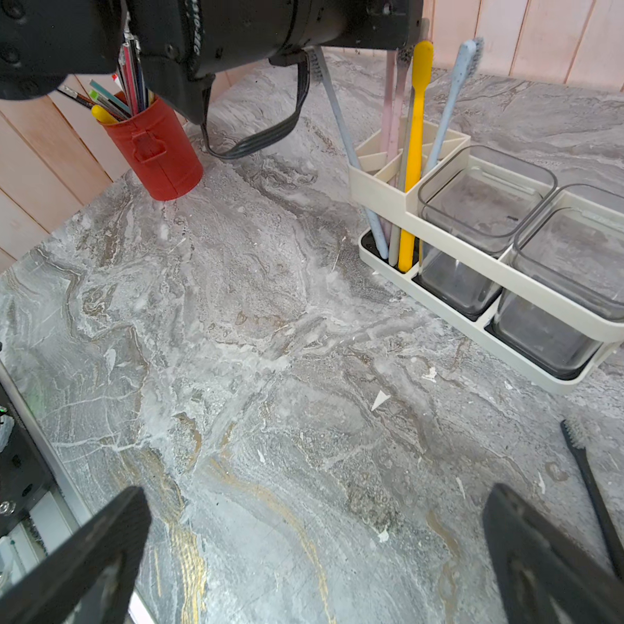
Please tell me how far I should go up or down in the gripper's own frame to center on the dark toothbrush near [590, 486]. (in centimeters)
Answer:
The gripper's vertical error to the dark toothbrush near [590, 486], expressed in its own frame, is 12.4 cm down.
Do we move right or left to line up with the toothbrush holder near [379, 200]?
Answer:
The lateral correction needed for the toothbrush holder near [379, 200] is to the right.
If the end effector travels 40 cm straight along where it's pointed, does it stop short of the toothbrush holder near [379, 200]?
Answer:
No
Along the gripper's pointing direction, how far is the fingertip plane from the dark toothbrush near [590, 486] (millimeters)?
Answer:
Depth-wise, along the approach, the dark toothbrush near [590, 486] lies in front of the fingers by 103 mm.
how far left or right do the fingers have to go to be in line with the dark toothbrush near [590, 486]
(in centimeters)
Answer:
The left/right displacement of the dark toothbrush near [590, 486] relative to the tool tip is 18.8 cm to the right.
